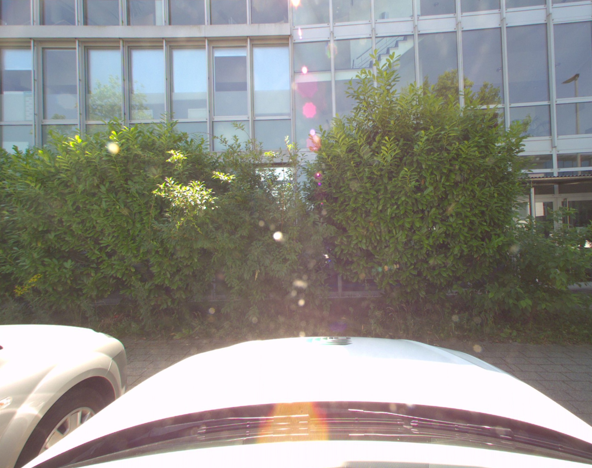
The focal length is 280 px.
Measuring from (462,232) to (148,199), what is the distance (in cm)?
437

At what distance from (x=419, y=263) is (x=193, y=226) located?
10.2 feet

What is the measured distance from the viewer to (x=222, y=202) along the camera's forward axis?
12.0 feet

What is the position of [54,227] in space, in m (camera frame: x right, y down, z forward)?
(-3.47, -0.09, 4.46)

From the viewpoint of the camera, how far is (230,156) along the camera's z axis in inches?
168

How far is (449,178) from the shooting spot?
3.46m

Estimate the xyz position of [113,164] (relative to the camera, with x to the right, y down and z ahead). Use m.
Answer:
(-2.55, -0.97, 4.26)

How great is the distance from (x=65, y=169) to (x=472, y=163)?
5636 millimetres

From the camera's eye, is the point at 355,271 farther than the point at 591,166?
No

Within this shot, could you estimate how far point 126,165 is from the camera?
4.17m

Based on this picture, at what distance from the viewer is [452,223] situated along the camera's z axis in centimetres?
352

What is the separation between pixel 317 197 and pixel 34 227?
4.24 meters

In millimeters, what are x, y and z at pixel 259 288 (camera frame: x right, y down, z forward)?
(-457, 713, 3784)

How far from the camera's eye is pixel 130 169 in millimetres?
4250

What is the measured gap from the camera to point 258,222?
3.96 m

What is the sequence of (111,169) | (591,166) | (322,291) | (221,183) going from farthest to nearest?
(591,166) → (221,183) → (111,169) → (322,291)

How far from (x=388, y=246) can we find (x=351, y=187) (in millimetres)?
948

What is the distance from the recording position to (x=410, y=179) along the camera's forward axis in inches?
141

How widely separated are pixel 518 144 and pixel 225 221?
455 cm

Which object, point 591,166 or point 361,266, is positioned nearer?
point 361,266

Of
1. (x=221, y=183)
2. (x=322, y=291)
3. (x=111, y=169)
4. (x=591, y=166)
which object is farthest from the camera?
(x=591, y=166)

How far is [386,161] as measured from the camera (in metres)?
3.82
